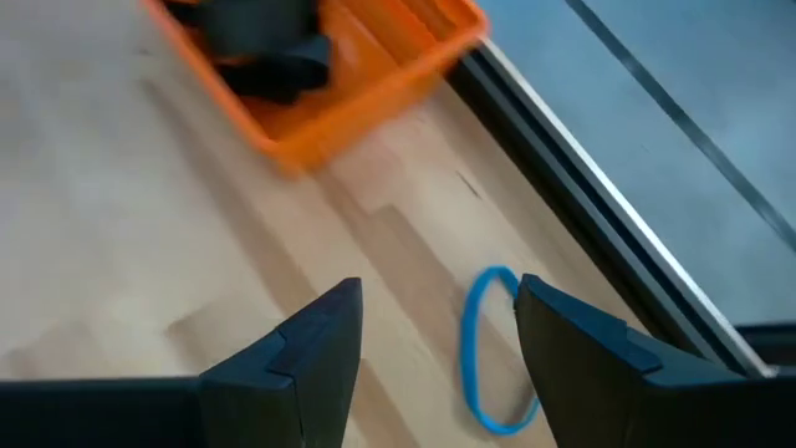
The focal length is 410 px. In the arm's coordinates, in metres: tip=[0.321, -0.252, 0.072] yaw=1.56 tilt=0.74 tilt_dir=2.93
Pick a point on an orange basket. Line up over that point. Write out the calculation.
Orange basket: at (402, 39)
Where the gripper would land: (397, 327)
Gap right in the picture ≈ -0.004 m
Gap up in the picture ≈ 0.142 m
Picture right, in the arm's axes = (cos(yaw), sin(yaw)) = (cos(1.56), sin(1.56)) = (0.011, 1.000)
Picture up, in the arm's axes = (-sin(yaw), cos(yaw)) = (-1.000, 0.011)
Move = gap right × picture right + gap up × picture up = -0.004 × (0.011, 1.000) + 0.142 × (-1.000, 0.011) = (-0.142, -0.002) m
Target = tip + move = (0.321, -0.252) + (-0.142, -0.002) = (0.179, -0.254) m
Distance to move = √((-0.142)² + (-0.002)²) = 0.142 m
Lined up already (within 0.02 m)? 0.142 ≥ 0.02, so no
